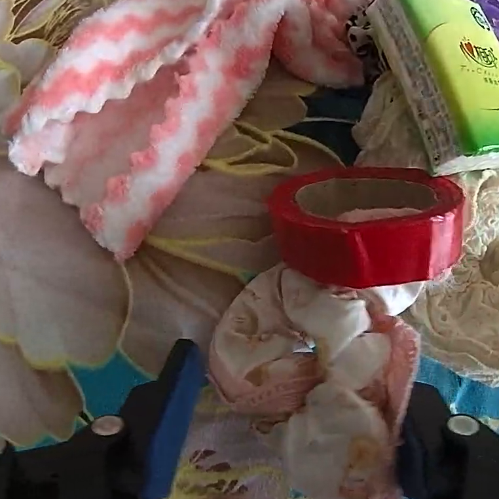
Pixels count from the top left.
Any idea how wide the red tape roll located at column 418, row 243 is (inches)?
1.9
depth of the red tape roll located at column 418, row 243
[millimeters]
88
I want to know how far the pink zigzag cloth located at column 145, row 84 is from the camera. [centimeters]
11.9
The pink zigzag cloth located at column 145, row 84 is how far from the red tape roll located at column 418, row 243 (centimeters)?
9.7
